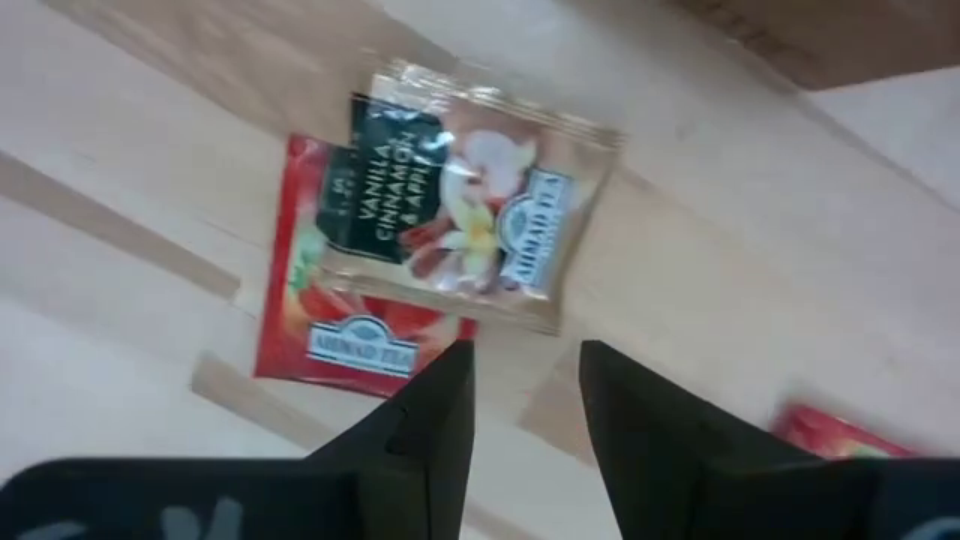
Fingertips: closer than 9 centimeters to the red sachet at pixel x=345, y=339? (Y/N) Y
